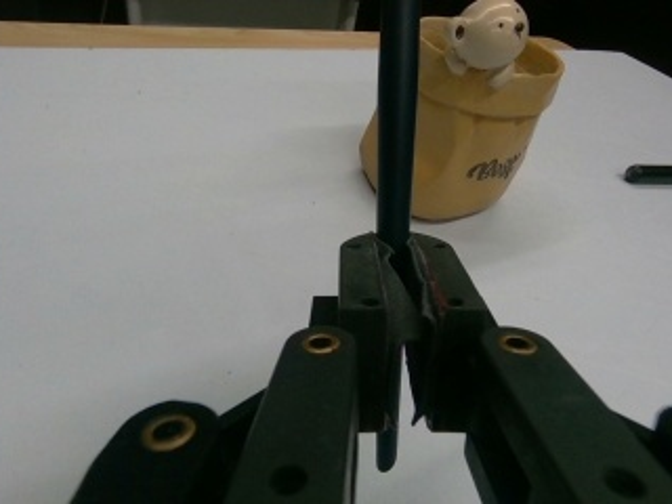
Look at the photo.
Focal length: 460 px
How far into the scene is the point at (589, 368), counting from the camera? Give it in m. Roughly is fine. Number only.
0.18
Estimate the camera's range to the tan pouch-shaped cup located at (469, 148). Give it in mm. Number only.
199
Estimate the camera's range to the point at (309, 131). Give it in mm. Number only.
276
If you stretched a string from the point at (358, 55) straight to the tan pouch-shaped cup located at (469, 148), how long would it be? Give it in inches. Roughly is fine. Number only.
9
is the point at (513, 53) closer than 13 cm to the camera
No.
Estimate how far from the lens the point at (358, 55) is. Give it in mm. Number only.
385
